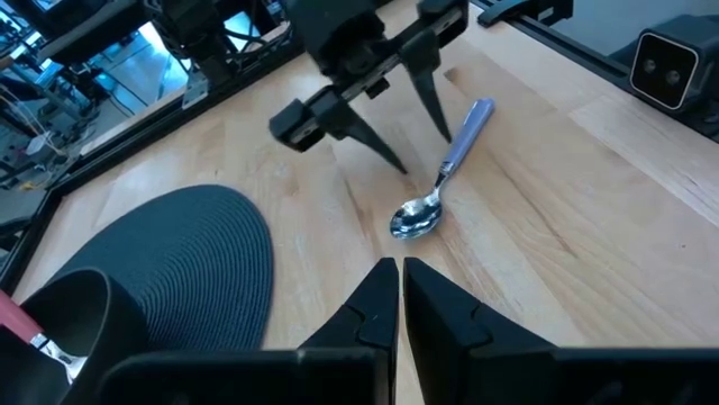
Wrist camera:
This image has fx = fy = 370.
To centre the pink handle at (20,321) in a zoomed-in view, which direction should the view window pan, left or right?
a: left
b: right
a
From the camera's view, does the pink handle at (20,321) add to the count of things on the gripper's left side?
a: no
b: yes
b
